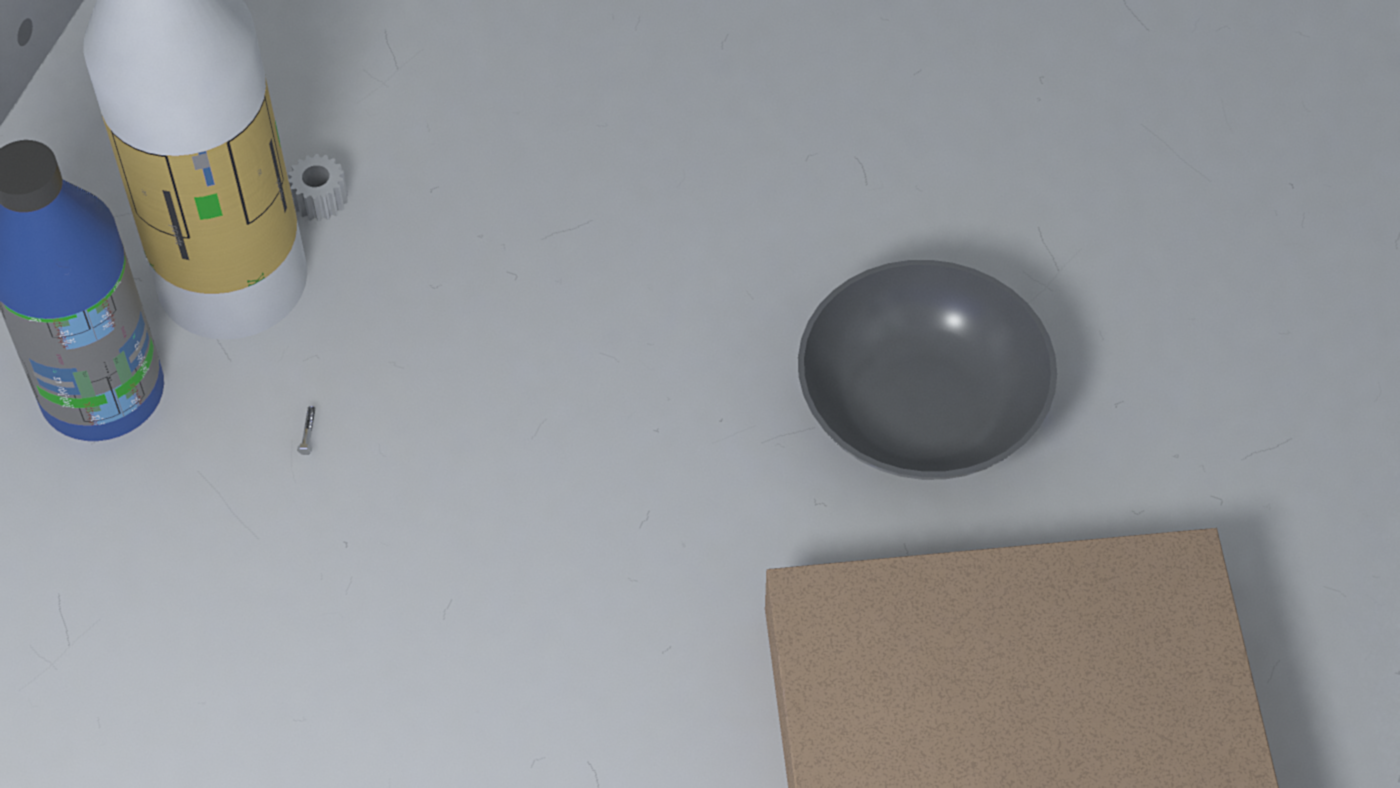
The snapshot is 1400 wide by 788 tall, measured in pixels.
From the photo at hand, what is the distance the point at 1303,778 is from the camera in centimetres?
118.9

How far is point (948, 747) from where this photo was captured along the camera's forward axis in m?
1.153

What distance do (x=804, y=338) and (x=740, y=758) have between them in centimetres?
21.0

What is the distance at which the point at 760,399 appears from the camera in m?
1.297

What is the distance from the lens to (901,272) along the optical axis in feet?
4.264

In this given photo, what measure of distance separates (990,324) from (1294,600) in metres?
0.198

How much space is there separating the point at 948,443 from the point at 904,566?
0.325 feet

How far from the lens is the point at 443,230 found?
135.2 cm

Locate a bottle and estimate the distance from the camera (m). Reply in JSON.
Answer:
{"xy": [72, 301], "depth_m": 1.188}

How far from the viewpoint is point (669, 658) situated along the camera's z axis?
1222mm

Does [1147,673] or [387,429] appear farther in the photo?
[387,429]

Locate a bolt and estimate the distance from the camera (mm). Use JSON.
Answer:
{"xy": [307, 432], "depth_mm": 1281}

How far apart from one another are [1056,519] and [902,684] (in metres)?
0.140

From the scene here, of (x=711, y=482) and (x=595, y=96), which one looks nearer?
(x=711, y=482)

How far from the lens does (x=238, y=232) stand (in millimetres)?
1248

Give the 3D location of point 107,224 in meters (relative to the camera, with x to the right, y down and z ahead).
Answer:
(-0.267, -0.076, 1.193)

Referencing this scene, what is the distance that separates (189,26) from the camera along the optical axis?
114.4 cm

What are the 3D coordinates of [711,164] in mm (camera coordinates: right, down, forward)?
(6, -119, 1374)
